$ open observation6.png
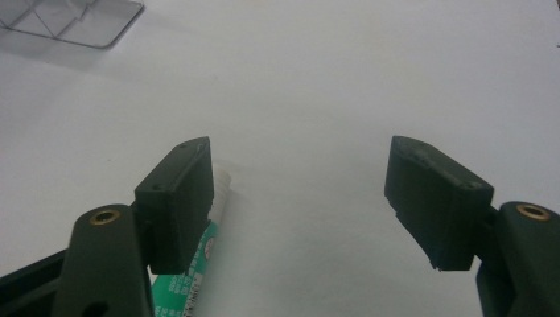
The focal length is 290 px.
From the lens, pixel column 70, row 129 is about 17.2 cm away.
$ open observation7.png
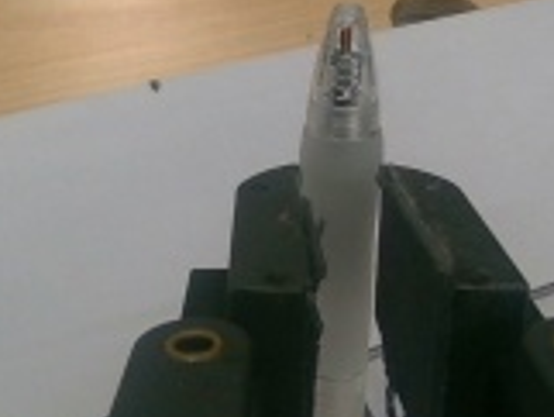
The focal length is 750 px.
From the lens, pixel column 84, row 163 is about 27.6 cm away.
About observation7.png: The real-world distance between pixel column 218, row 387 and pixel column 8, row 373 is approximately 18.1 cm.
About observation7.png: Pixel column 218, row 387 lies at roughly 6.8 cm from the camera.
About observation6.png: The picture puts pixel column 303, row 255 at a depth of 13.8 cm.
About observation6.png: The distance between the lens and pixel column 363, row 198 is 15.3 cm.
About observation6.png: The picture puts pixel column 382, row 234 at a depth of 14.4 cm.
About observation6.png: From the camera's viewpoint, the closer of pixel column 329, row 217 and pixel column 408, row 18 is pixel column 329, row 217.
